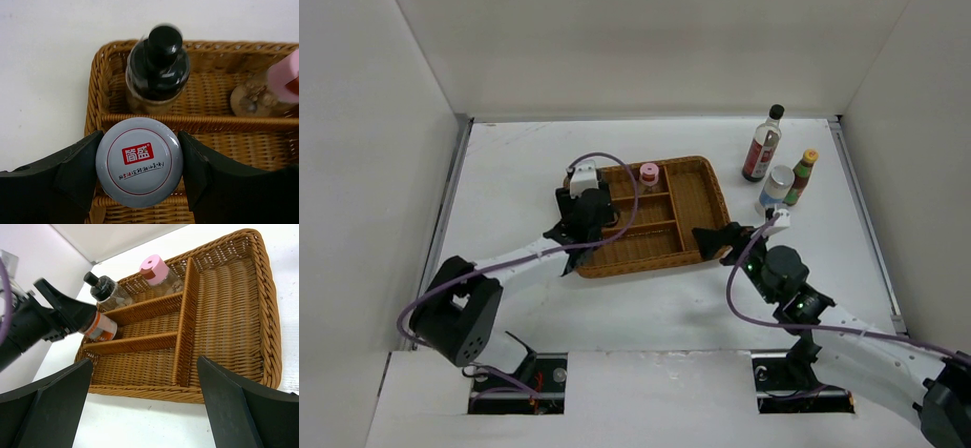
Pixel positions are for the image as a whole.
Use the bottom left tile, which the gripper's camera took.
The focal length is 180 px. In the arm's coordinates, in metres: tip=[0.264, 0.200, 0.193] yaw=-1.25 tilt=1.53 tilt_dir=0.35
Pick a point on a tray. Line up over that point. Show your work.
Tray: pixel (271, 317)
Going straight down, the gripper lands at: (215, 408)
Error right in the image ≈ 0.106 m
Error up in the image ≈ 0.076 m
Image right, in the arm's axes = (cos(yaw), sin(yaw)) = (cos(-1.25), sin(-1.25)) = (0.315, -0.949)
Image up, in the arm's axes = (-sin(yaw), cos(yaw)) = (0.949, 0.315)
Move = error right × image right + error up × image up = 0.106 × (0.315, -0.949) + 0.076 × (0.949, 0.315) = (0.106, -0.077) m
Target = tip + move = (0.264, 0.200) + (0.106, -0.077) = (0.370, 0.123) m
Distance to move = √(0.106² + (-0.077)²) = 0.131 m
Lined up before moving (within 0.02 m)? 0.131 ≥ 0.02, so no
